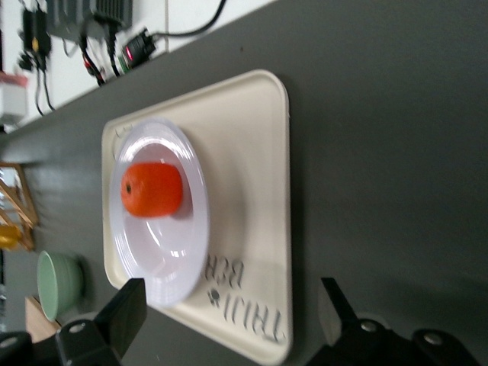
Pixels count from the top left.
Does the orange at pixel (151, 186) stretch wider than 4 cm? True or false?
true
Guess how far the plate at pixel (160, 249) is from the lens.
40 cm
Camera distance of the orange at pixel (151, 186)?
33 cm
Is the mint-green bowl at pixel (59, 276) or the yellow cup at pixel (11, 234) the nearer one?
the mint-green bowl
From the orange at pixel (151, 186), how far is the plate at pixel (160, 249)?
11 cm
